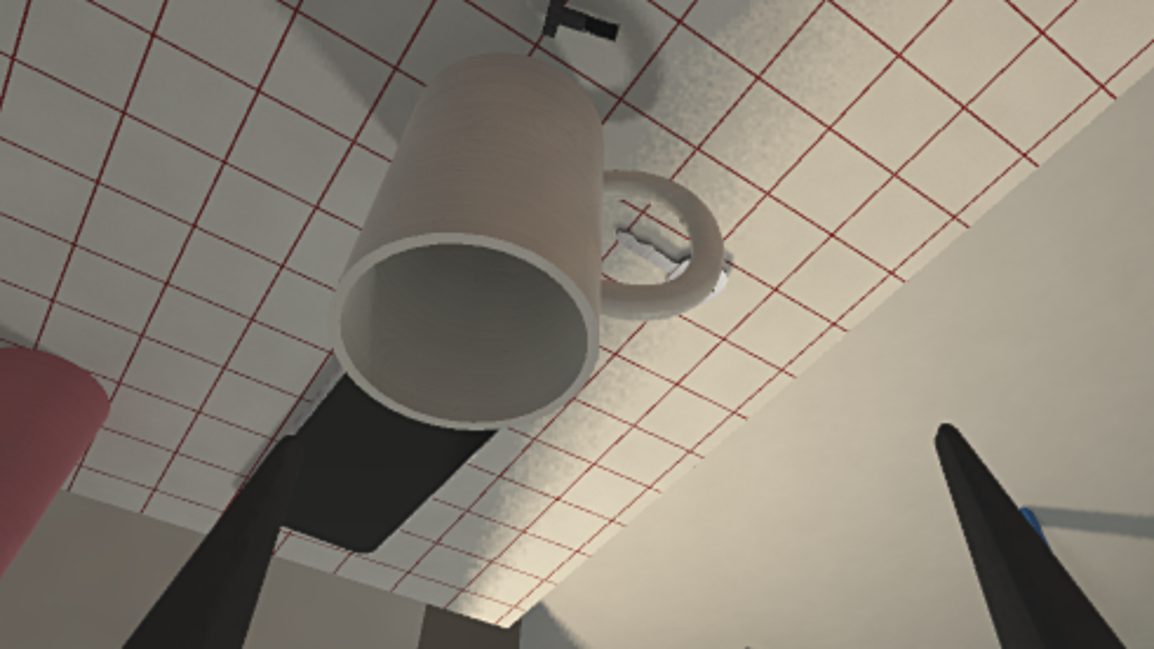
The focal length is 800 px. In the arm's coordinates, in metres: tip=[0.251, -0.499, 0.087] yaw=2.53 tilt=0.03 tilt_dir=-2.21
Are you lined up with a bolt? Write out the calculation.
Bolt: at (574, 19)
Where the gripper would land: (620, 61)
Error right in the picture ≈ -0.014 m
Error up in the picture ≈ 0.018 m
Picture right, in the arm's axes = (cos(yaw), sin(yaw)) = (cos(2.53), sin(2.53)) = (-0.819, 0.574)
Picture up, in the arm's axes = (-sin(yaw), cos(yaw)) = (-0.574, -0.819)
Move = error right · picture right + error up · picture up = -0.014 · (-0.819, 0.574) + 0.018 · (-0.574, -0.819) = (0.001, -0.023) m
Goal = tip + move = (0.251, -0.499) + (0.001, -0.023) = (0.252, -0.522) m
Distance to move = √(0.001² + (-0.023)²) = 0.023 m
Lined up (within 0.02 m)? 0.023 ≥ 0.02, so no
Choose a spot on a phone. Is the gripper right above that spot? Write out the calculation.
Phone: at (370, 466)
Where the gripper would land: (620, 61)
Error right in the picture ≈ -0.116 m
Error up in the picture ≈ -0.195 m
Picture right, in the arm's axes = (cos(yaw), sin(yaw)) = (cos(2.53), sin(2.53)) = (-0.819, 0.574)
Picture up, in the arm's axes = (-sin(yaw), cos(yaw)) = (-0.574, -0.819)
Move = error right · picture right + error up · picture up = -0.116 · (-0.819, 0.574) + (-0.195) · (-0.574, -0.819) = (0.207, 0.093) m
Goal = tip + move = (0.251, -0.499) + (0.207, 0.093) = (0.458, -0.406) m
Distance to move = √(0.207² + 0.093²) = 0.227 m
Lined up (within 0.02 m)? 0.227 ≥ 0.02, so no
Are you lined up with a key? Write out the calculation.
Key: at (663, 259)
Where the gripper would land: (620, 61)
Error right in the picture ≈ 0.017 m
Error up in the picture ≈ -0.080 m
Picture right, in the arm's axes = (cos(yaw), sin(yaw)) = (cos(2.53), sin(2.53)) = (-0.819, 0.574)
Picture up, in the arm's axes = (-sin(yaw), cos(yaw)) = (-0.574, -0.819)
Move = error right · picture right + error up · picture up = 0.017 · (-0.819, 0.574) + (-0.080) · (-0.574, -0.819) = (0.032, 0.075) m
Goal = tip + move = (0.251, -0.499) + (0.032, 0.075) = (0.283, -0.424) m
Distance to move = √(0.032² + 0.075²) = 0.082 m
Lined up (within 0.02 m)? 0.082 ≥ 0.02, so no
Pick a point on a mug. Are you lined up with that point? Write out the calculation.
Mug: at (485, 306)
Where the gripper would land: (620, 61)
Error right in the picture ≈ -0.044 m
Error up in the picture ≈ -0.060 m
Picture right, in the arm's axes = (cos(yaw), sin(yaw)) = (cos(2.53), sin(2.53)) = (-0.819, 0.574)
Picture up, in the arm's axes = (-sin(yaw), cos(yaw)) = (-0.574, -0.819)
Move = error right · picture right + error up · picture up = -0.044 · (-0.819, 0.574) + (-0.060) · (-0.574, -0.819) = (0.070, 0.024) m
Goal = tip + move = (0.251, -0.499) + (0.070, 0.024) = (0.321, -0.475) m
Distance to move = √(0.070² + 0.024²) = 0.074 m
Lined up (within 0.02 m)? 0.074 ≥ 0.02, so no
